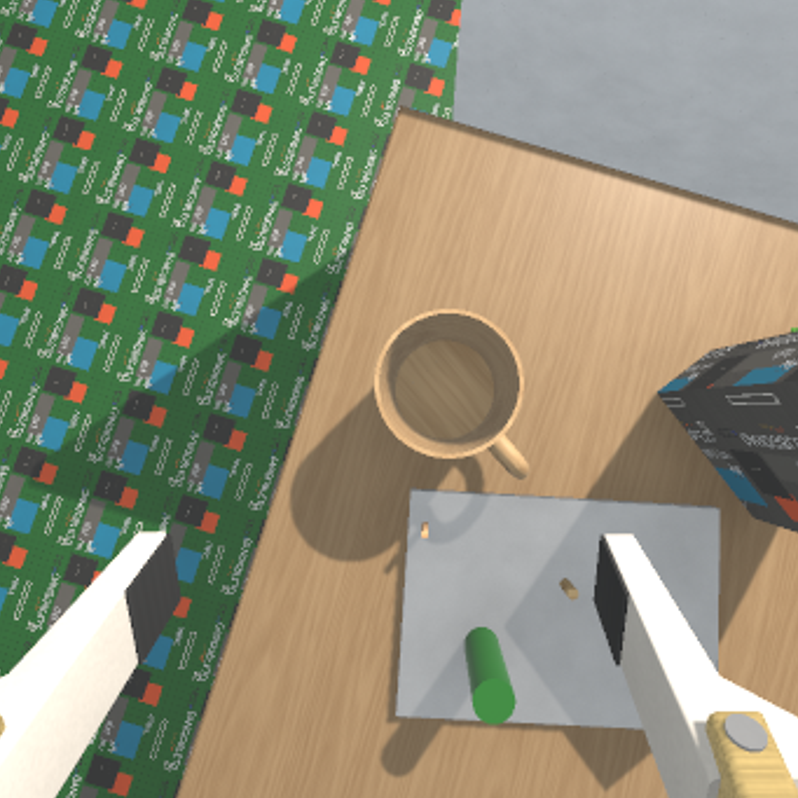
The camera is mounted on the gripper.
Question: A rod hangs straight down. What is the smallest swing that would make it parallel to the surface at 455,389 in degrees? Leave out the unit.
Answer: 90

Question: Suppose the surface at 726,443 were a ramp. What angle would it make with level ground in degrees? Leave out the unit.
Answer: 90

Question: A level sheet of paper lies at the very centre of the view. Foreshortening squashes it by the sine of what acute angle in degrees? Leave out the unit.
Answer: 87

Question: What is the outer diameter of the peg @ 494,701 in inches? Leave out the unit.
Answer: 0.8

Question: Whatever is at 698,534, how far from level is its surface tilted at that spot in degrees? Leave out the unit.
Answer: 0

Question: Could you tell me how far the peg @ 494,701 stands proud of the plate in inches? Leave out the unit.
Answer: 2.7

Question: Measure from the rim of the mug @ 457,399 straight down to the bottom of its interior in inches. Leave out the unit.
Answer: 3.5

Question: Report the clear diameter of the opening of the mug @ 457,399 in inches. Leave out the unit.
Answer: 2.8

